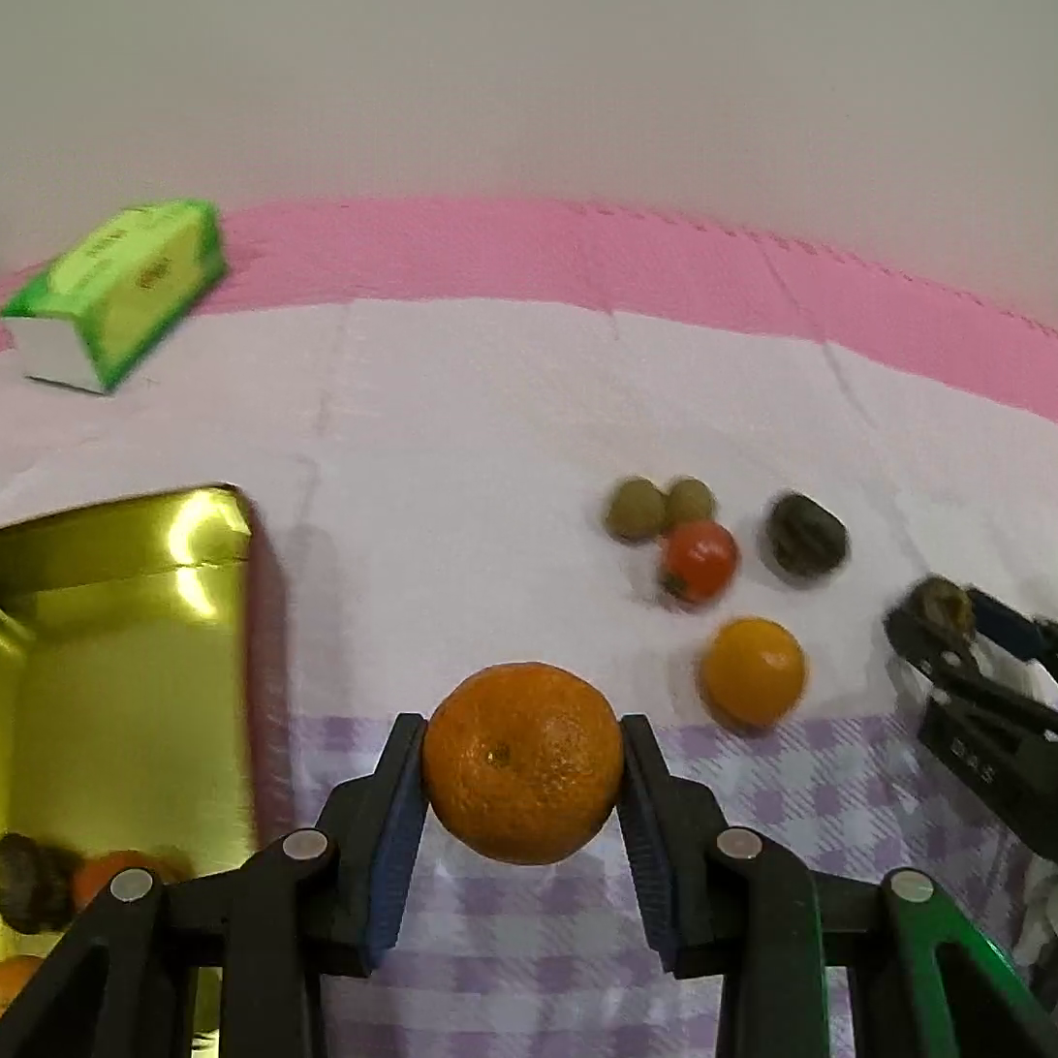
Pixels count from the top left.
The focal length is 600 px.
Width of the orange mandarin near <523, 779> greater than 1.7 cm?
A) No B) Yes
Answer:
B
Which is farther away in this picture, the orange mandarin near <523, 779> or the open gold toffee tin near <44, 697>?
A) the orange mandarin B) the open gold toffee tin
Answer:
B
